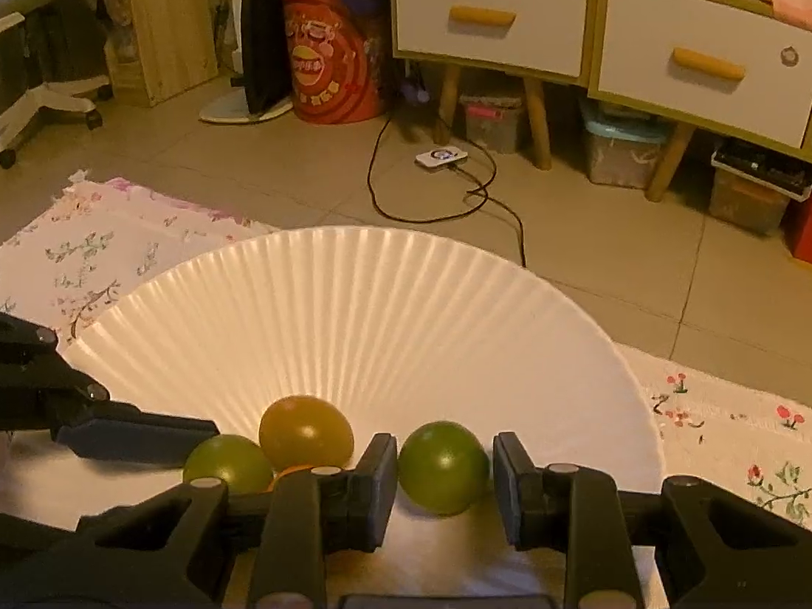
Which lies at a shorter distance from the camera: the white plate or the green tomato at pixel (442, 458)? green tomato
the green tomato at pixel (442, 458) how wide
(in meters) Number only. 0.026
